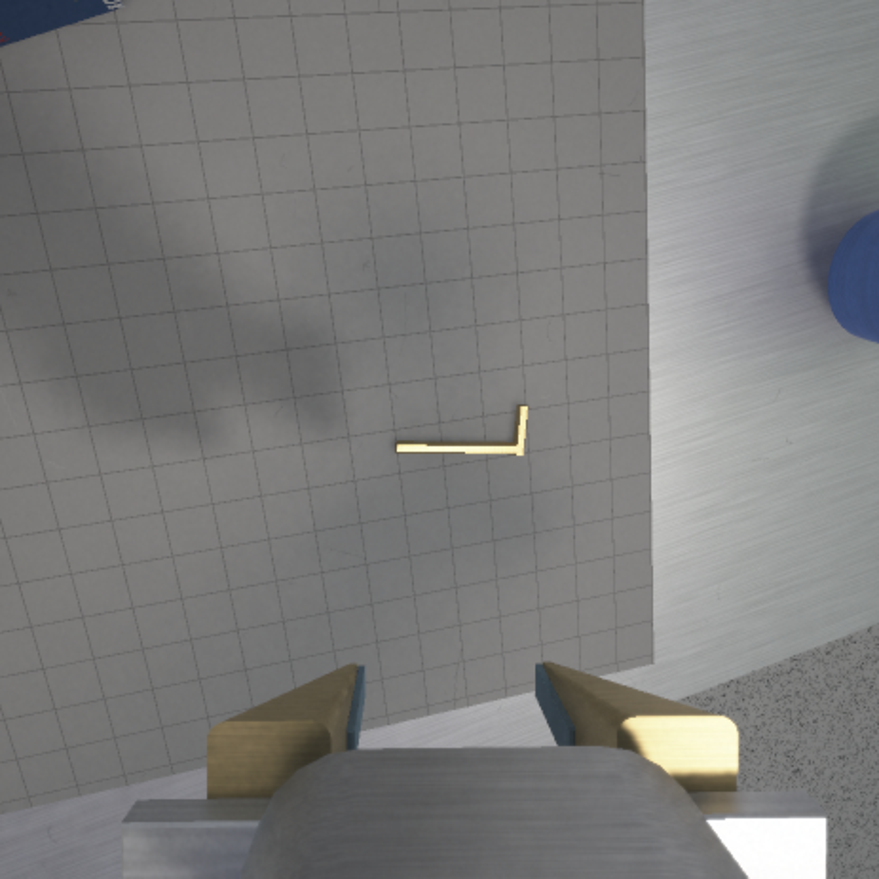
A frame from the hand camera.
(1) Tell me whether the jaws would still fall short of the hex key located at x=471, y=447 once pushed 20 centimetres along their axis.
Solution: No.
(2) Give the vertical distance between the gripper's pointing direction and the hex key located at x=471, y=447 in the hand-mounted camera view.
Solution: Up 4.6 centimetres.
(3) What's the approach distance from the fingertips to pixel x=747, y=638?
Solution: 17.5 centimetres.
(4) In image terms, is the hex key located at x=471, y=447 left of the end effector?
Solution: No.
